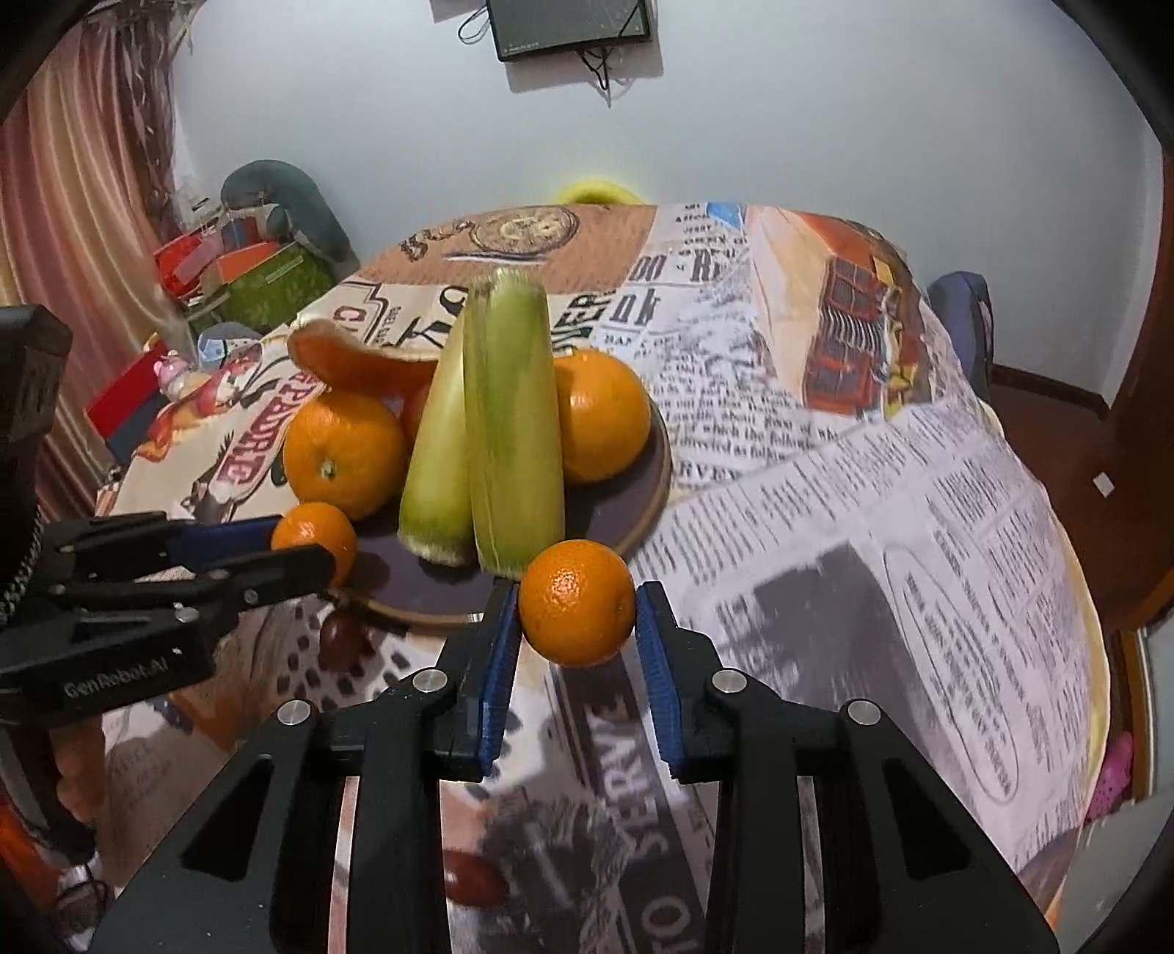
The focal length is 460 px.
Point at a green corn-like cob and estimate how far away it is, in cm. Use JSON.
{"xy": [511, 398], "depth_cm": 15.6}
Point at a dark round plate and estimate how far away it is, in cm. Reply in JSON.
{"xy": [393, 584], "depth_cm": 18.4}
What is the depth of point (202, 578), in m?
0.099
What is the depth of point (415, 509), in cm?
17.8
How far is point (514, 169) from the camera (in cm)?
106.7
